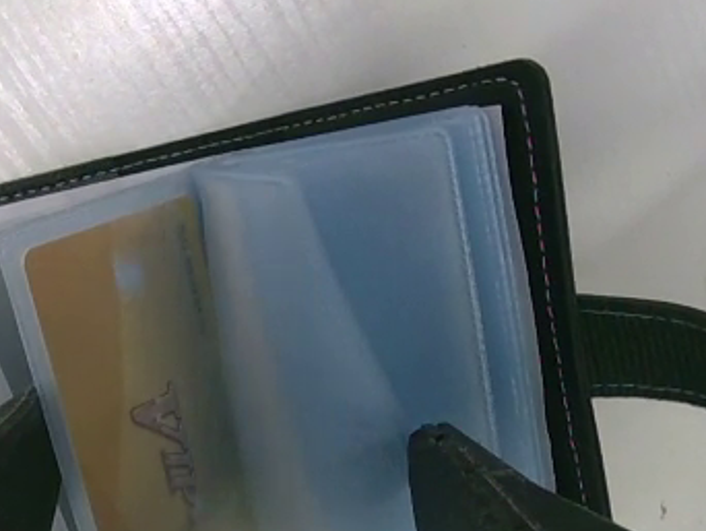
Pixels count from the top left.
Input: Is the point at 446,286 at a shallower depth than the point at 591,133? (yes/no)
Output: Yes
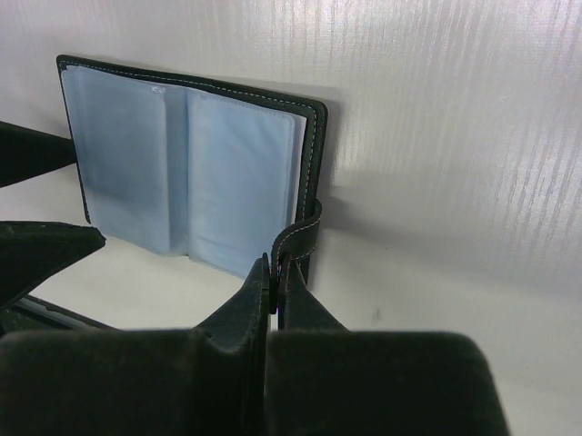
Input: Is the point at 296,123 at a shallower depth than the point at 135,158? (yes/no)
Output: Yes
